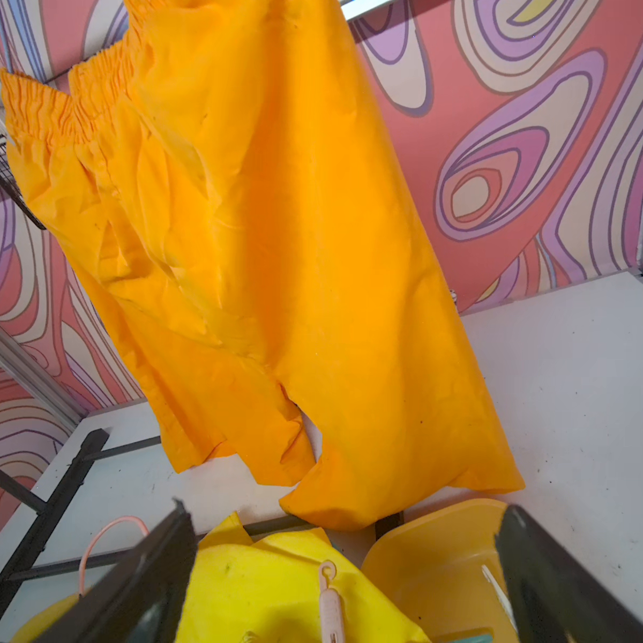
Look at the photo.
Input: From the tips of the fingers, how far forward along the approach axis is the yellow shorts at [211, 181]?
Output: About 14.6 cm, forward only.
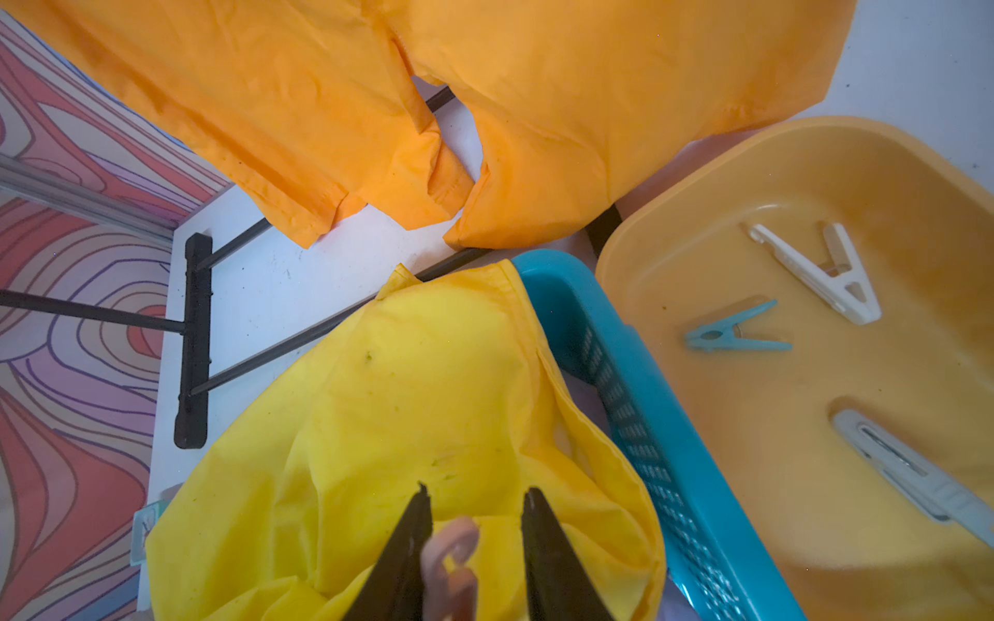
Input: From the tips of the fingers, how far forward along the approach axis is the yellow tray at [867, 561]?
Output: About 4.9 cm, forward only.
